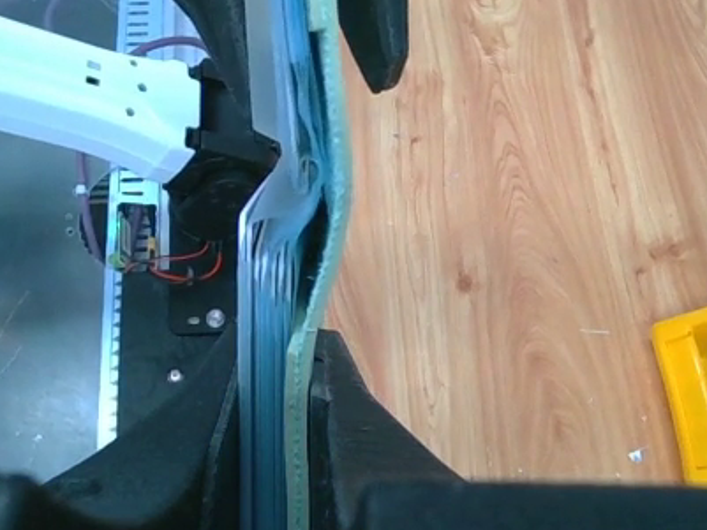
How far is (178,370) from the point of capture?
54.3cm

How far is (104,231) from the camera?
0.579 m

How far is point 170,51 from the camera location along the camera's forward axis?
647 mm

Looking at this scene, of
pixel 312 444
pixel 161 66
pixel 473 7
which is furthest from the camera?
pixel 473 7

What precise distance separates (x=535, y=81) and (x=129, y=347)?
0.410 metres

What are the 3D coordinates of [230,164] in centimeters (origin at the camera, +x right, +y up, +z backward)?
(-7.6, 6.2, -46.0)

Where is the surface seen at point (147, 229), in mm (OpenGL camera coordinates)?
(-160, 27, -578)

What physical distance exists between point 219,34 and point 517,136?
526 millimetres

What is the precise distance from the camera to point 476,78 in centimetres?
66.6

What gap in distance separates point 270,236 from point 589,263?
0.541 m

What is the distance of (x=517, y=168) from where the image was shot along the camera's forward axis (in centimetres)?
63.5

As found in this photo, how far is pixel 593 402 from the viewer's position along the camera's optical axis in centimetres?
56.5

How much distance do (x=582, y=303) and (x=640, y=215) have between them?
96mm

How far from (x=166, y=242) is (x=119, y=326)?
0.073 metres

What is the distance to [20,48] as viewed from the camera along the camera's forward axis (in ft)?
1.305

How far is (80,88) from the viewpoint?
0.411 metres

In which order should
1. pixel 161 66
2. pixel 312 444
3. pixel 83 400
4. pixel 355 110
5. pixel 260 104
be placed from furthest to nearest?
pixel 355 110, pixel 83 400, pixel 161 66, pixel 260 104, pixel 312 444

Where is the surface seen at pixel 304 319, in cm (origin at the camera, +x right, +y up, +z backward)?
(-0.7, -0.7, -10.4)

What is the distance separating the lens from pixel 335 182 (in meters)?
0.099

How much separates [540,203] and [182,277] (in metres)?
0.292

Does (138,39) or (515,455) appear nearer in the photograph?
(515,455)

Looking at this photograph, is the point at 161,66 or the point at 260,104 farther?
the point at 161,66

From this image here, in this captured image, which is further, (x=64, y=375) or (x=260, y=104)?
(x=64, y=375)
